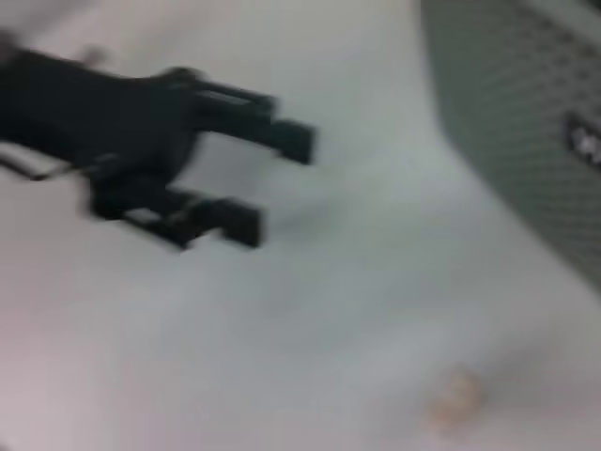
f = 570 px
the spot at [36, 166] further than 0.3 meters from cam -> Yes
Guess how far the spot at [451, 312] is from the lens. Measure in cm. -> 32.2 centimeters
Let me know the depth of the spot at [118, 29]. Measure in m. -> 0.613 meters
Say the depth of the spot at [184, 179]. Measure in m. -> 0.455 meters
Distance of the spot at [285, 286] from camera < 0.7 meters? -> Yes
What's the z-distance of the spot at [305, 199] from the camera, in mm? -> 405 millimeters
